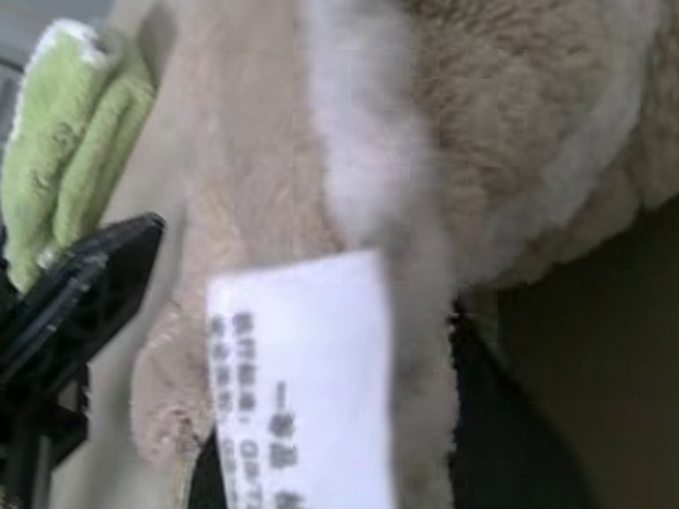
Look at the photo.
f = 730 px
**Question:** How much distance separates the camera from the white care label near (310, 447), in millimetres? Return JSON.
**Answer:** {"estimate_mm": 56}

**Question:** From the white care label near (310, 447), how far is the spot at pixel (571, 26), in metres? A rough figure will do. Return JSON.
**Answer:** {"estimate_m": 0.04}

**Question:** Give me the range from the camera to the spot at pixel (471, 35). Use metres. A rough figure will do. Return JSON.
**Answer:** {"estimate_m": 0.07}

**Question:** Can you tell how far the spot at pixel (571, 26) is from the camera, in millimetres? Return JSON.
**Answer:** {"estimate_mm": 67}

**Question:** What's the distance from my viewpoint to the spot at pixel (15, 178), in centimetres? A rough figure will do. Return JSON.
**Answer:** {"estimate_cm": 45}

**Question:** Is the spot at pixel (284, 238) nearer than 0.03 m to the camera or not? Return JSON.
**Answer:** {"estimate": false}

